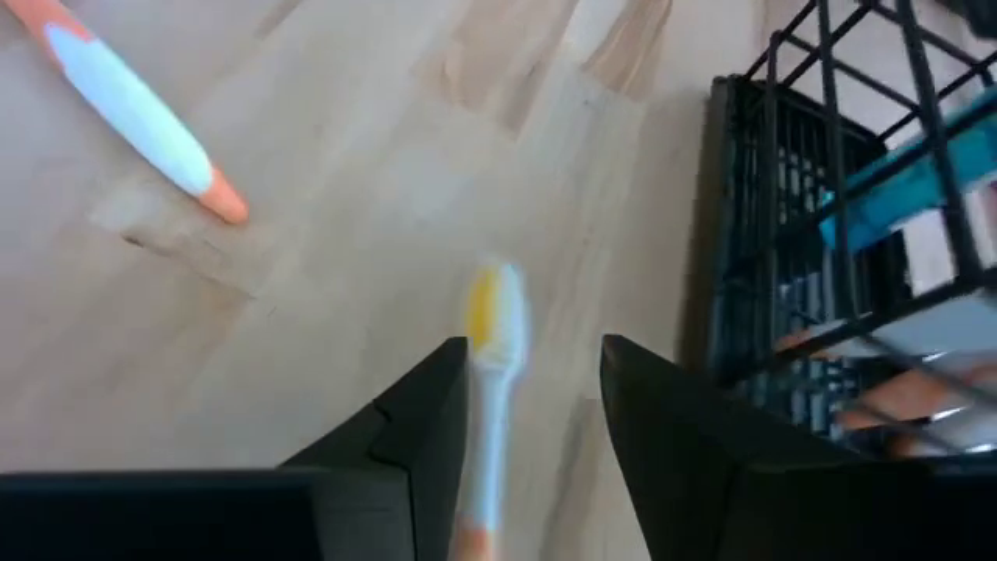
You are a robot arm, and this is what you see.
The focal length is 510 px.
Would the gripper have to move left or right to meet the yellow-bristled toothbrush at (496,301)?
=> That's left.
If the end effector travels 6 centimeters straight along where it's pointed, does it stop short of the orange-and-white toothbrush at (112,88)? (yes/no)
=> No.
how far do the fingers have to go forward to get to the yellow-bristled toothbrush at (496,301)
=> 3.6 centimeters in the pointing direction.
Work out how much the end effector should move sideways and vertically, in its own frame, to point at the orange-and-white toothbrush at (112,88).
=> Go 10.8 centimeters to the left and 5.5 centimeters up.
